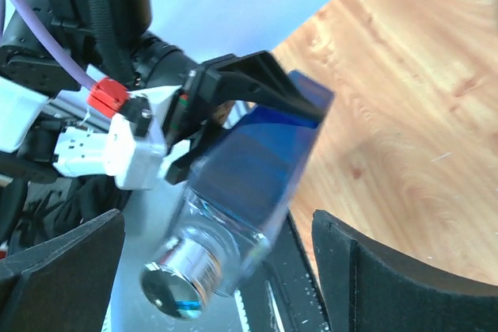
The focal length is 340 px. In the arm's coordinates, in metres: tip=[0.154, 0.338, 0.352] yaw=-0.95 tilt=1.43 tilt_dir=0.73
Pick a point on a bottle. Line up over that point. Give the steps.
Bottle: at (230, 214)
Spot straight below the gripper: (408, 311)
Gap right in the picture ≈ -0.014 m
Gap up in the picture ≈ 0.015 m
Picture right, in the arm's axes = (cos(yaw), sin(yaw)) = (cos(-0.95), sin(-0.95)) = (0.582, -0.813)
Picture up, in the arm's axes = (-sin(yaw), cos(yaw)) = (0.813, 0.582)
Move = gap right × picture right + gap up × picture up = -0.014 × (0.582, -0.813) + 0.015 × (0.813, 0.582) = (0.004, 0.020) m
New position = tip + move = (0.154, 0.338) + (0.004, 0.020) = (0.158, 0.358) m
Length of the move = √(0.004² + 0.020²) = 0.02040 m
Lined up before the move (within 0.02 m)? 0.02040 ≥ 0.02, so no
